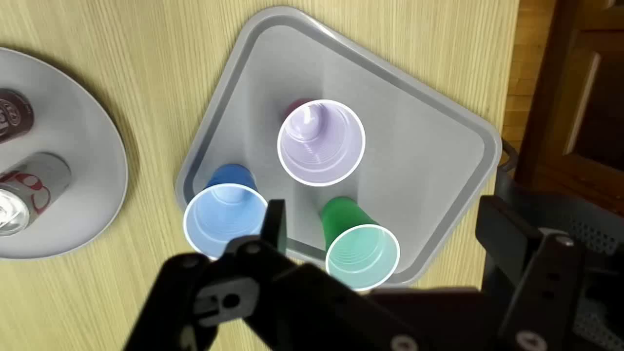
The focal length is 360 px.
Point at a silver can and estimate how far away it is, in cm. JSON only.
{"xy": [35, 181], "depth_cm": 37.6}
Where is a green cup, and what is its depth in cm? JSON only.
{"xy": [362, 247], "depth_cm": 49.7}
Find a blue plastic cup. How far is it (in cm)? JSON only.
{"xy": [226, 210], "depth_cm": 48.4}
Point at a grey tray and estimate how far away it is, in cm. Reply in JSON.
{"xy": [415, 183], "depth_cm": 54.2}
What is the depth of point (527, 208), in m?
0.870
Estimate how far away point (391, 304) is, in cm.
9.2
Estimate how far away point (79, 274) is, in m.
0.501
